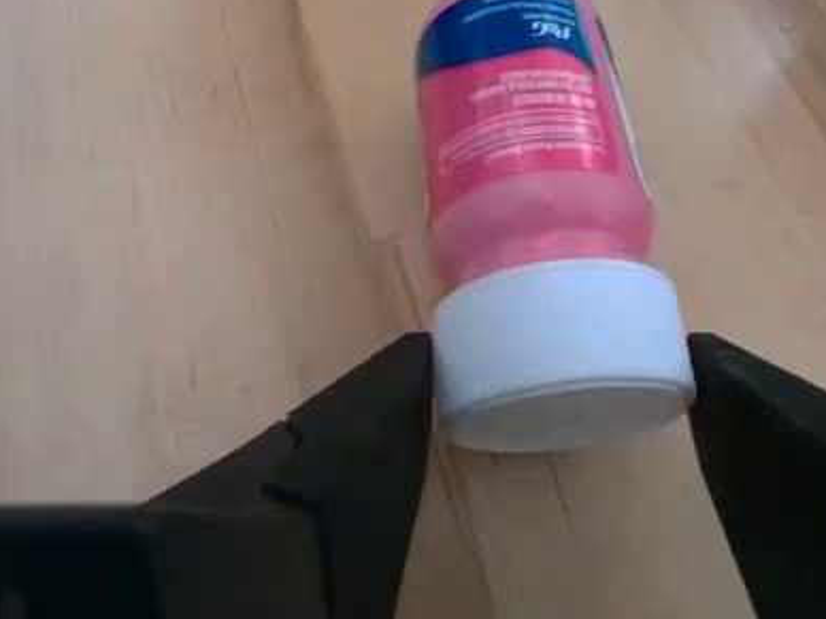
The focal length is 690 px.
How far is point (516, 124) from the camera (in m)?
0.10
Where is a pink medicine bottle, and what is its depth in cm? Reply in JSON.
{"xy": [556, 320], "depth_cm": 9.0}
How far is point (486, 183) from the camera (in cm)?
10.2
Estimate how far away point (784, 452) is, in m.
0.08
